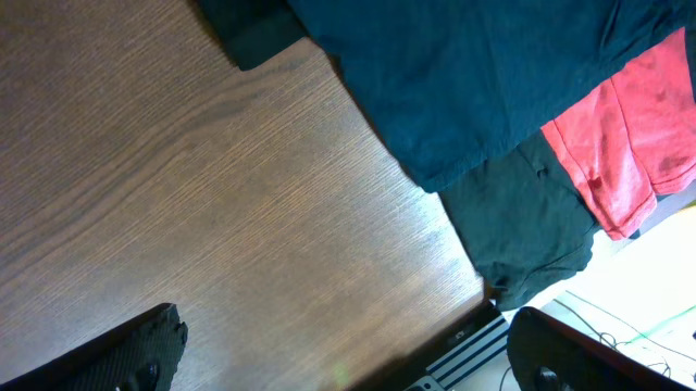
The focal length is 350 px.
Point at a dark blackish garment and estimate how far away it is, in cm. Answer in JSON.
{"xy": [525, 224], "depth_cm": 34.0}
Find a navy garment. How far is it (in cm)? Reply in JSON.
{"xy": [468, 70], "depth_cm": 26.0}
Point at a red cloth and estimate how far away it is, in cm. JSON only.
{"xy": [622, 136], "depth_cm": 31.5}
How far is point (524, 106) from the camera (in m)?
0.277
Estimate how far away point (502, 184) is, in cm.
31.9
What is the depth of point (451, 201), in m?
0.321
